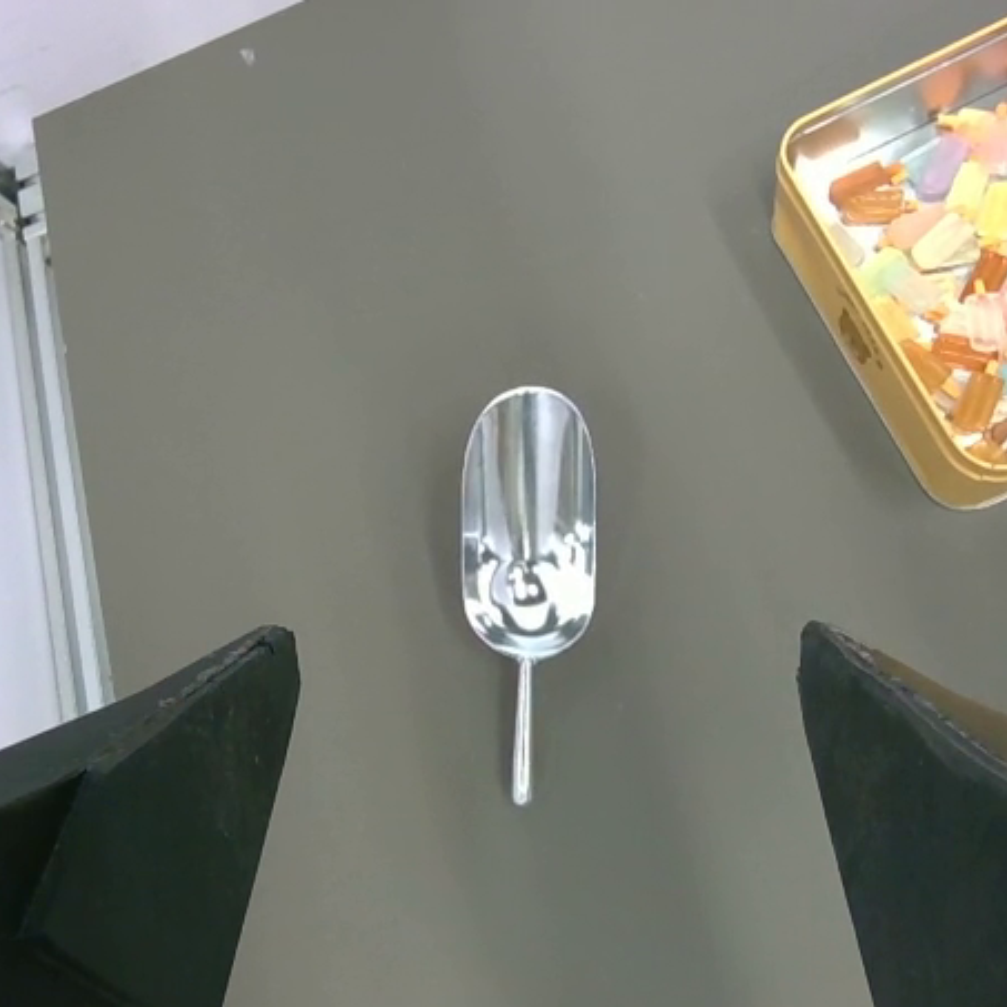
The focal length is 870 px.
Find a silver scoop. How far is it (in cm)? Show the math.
Location: (530, 465)
Edge pixels: (529, 387), (529, 801)
Span in the image = 801 - 387 = 414 px
Actual span ≈ 18.3 cm
Distance = focal length * actual span / span in the image = 870 * 18.3 / 414 = 38.5 cm
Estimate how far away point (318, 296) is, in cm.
47.7
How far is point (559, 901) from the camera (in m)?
0.380
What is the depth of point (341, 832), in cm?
40.7
